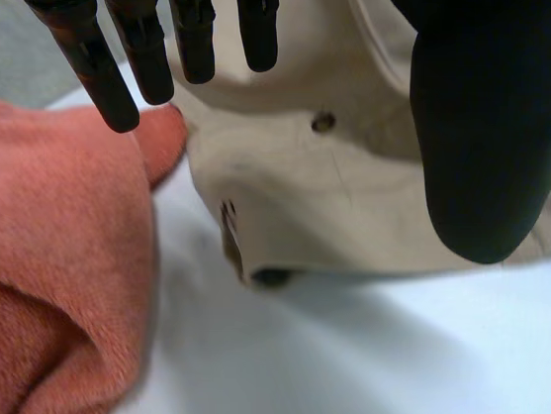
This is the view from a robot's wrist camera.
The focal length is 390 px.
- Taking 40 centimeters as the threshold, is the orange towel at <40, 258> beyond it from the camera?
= No.
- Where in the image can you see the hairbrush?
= Can't see any hairbrush.
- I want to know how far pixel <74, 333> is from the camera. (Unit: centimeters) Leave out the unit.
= 16.1
